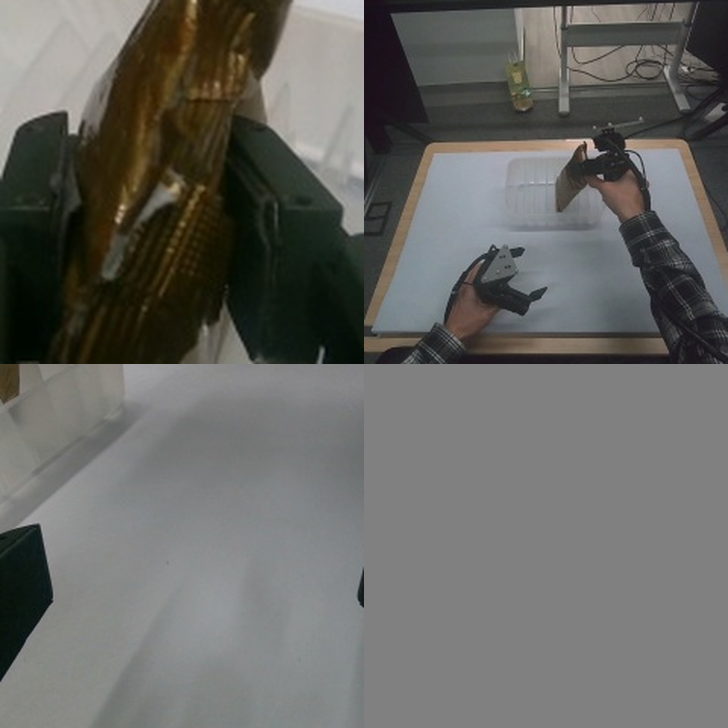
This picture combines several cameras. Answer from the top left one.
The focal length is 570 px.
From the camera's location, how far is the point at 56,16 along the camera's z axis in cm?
25.9

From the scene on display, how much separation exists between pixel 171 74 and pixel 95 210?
0.021 m

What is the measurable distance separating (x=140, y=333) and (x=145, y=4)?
18.1 cm

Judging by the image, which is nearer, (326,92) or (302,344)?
(302,344)

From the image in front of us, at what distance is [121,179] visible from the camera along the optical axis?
7.5cm

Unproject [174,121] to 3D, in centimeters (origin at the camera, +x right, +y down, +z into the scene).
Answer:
(-0.1, -0.8, 7.5)

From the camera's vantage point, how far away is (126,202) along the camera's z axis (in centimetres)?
7.4

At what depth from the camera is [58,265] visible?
0.076 m

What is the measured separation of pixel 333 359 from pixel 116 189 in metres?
0.034

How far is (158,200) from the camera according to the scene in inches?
2.96

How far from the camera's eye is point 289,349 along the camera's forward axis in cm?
8.4

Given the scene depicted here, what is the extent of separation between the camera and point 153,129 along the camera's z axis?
0.244 ft

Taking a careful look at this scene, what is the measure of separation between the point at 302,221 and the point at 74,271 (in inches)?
1.22

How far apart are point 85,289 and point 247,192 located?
0.088ft

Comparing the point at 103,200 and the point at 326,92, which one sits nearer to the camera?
the point at 103,200

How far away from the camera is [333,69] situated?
0.205 metres

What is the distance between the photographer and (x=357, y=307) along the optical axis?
0.226ft

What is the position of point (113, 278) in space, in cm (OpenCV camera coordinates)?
(-0.9, 1.2, 7.4)

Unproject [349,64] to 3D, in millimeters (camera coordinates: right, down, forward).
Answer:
(56, -40, 201)
